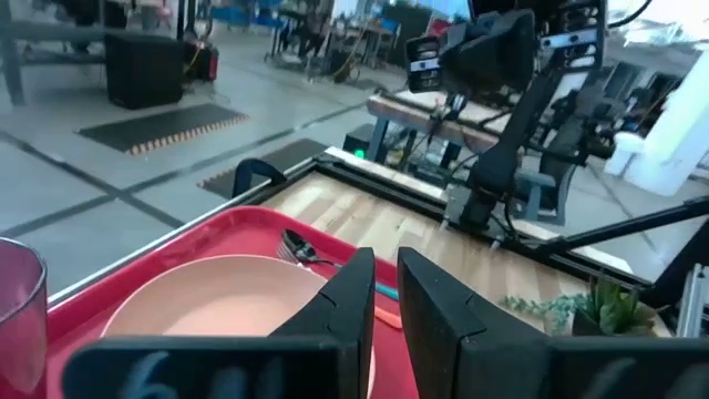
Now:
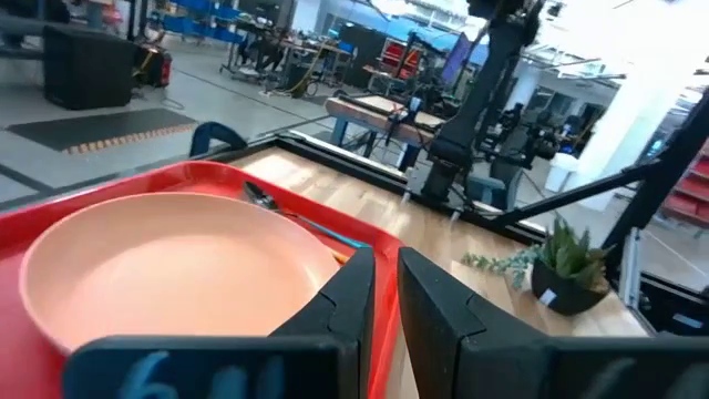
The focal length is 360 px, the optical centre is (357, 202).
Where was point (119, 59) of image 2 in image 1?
[170, 60]
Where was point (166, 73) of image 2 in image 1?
[214, 67]
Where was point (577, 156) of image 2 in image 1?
[643, 136]
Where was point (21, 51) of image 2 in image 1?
[87, 57]
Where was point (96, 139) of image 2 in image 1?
[154, 138]
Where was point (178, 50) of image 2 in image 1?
[225, 41]
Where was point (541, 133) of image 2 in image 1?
[597, 130]
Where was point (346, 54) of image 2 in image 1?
[388, 34]
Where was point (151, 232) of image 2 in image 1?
[199, 299]
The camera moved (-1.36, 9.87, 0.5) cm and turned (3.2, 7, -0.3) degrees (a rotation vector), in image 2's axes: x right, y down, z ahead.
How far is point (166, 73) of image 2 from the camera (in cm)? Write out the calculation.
In image 1: (214, 67)
Lens distortion: small
Corrected for the turn = (214, 67) rotated by (-3.2, -7, 0.3) degrees = (164, 82)
Shift in y = 82 - 73 = 9 px, too small to triangulate
Depth by eye: about 387.8 cm
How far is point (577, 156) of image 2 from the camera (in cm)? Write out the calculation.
In image 1: (643, 136)
Lens distortion: small
Corrected for the turn = (643, 136) rotated by (-3.2, -7, 0.3) degrees = (576, 162)
Shift in y = 162 - 156 = 6 px, too small to triangulate
Depth by eye: about 455.3 cm
